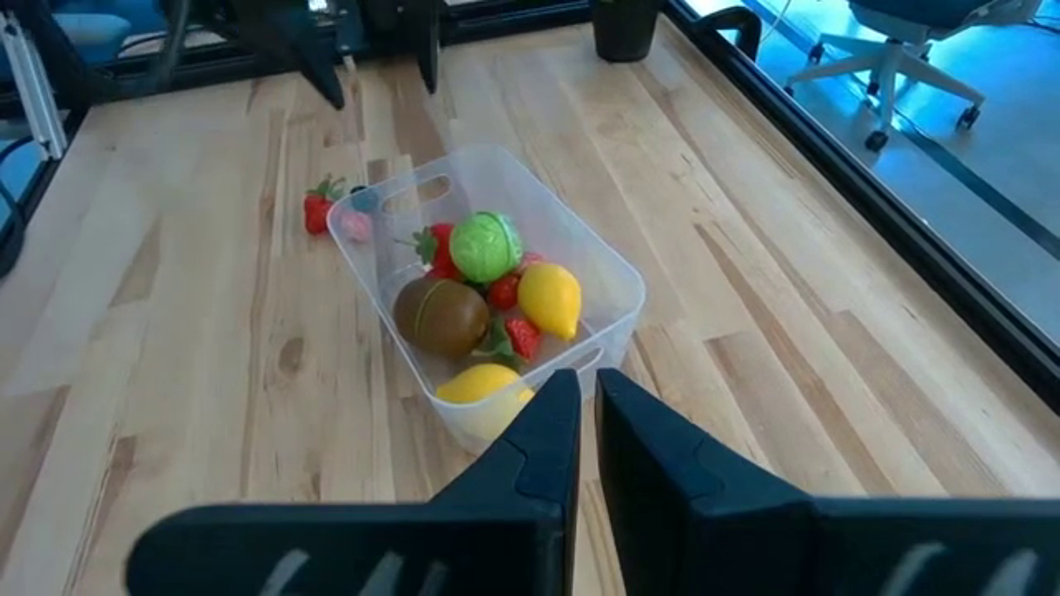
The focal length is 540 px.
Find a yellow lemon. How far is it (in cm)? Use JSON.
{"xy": [550, 288], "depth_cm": 32.9}
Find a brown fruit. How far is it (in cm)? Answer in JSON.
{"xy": [439, 308], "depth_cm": 35.3}
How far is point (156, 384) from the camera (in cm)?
38.1
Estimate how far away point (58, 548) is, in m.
0.311
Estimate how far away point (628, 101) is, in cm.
58.8
